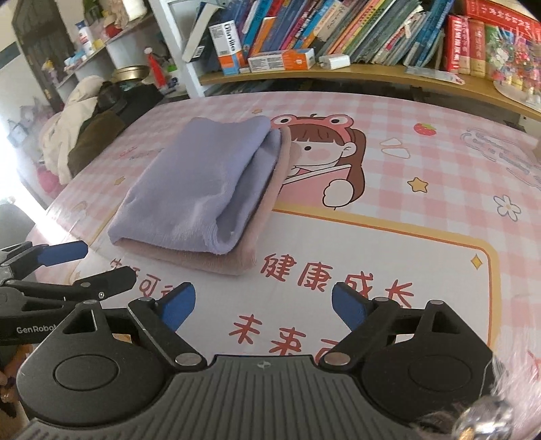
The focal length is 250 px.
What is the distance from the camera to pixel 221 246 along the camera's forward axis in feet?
0.632

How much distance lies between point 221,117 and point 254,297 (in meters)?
0.386

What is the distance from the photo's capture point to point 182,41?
0.494m

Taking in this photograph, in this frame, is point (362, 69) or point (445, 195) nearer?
point (445, 195)

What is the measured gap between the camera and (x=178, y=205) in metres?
0.231

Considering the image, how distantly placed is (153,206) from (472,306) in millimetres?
316

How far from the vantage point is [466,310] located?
0.485 ft

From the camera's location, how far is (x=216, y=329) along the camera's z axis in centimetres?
20.0

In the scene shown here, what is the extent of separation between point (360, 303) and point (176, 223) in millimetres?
169

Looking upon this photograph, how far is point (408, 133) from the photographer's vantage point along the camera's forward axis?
306mm

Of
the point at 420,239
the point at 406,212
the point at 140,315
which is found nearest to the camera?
the point at 140,315

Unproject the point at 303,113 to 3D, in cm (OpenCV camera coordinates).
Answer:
(7.3, -19.4, 40.2)

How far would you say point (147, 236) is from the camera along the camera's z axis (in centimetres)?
22.8

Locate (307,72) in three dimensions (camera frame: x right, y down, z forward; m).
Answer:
(0.097, -0.322, 0.456)

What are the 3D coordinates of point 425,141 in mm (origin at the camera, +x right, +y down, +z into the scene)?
(230, -117, 286)

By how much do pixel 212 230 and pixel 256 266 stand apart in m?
0.062

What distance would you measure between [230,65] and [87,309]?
24.40 inches

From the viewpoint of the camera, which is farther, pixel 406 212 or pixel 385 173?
pixel 385 173

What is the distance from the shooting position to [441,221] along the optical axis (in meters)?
0.207

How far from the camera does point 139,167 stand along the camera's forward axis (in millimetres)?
431

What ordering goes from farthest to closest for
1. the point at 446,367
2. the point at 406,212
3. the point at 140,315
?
the point at 406,212
the point at 140,315
the point at 446,367

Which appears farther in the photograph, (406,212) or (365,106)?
(365,106)

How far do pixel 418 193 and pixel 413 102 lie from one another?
0.822 ft
